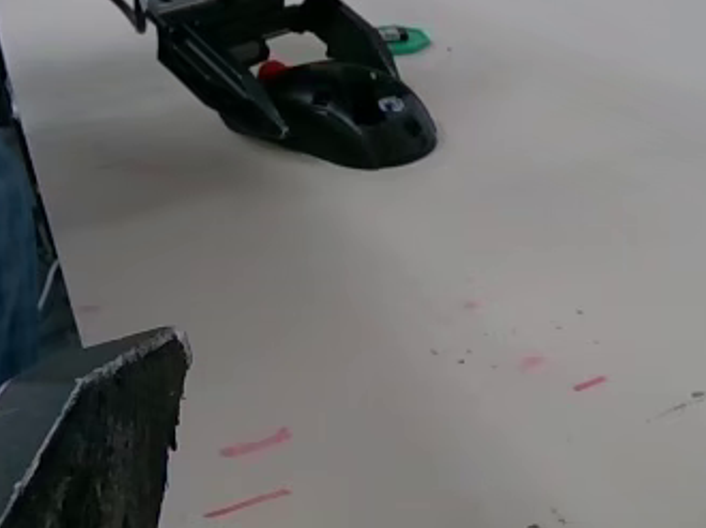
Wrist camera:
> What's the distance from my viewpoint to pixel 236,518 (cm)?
21.9 centimeters
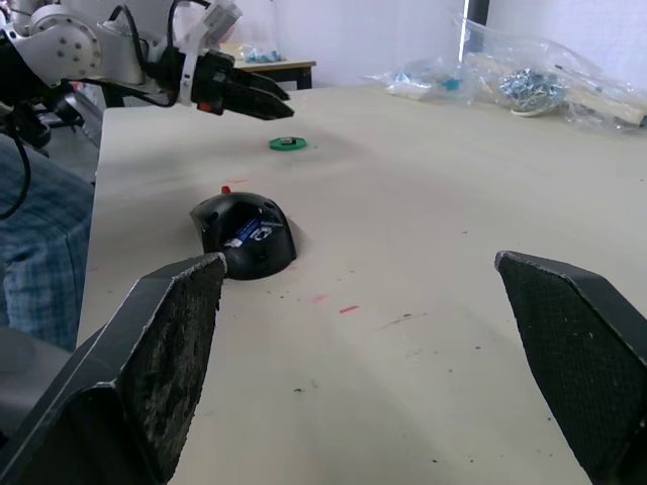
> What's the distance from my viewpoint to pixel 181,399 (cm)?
7.2 centimeters
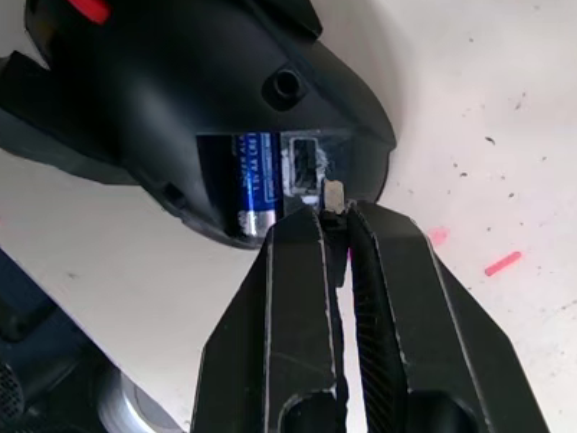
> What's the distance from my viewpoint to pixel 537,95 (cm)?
14.3 centimeters
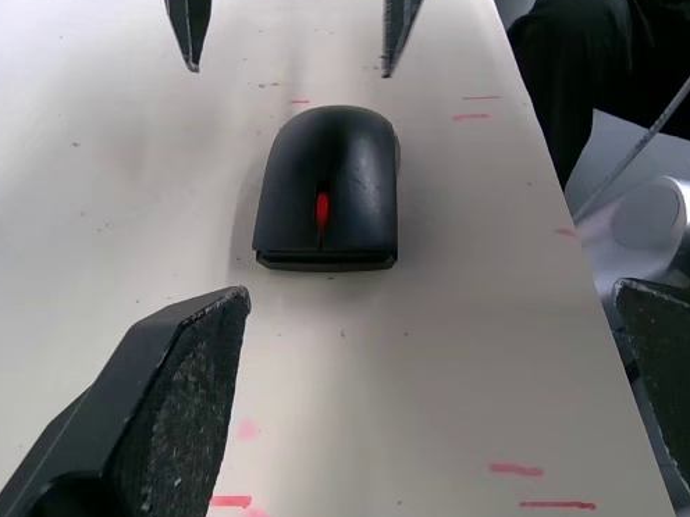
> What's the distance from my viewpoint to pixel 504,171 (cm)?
26.1 centimeters
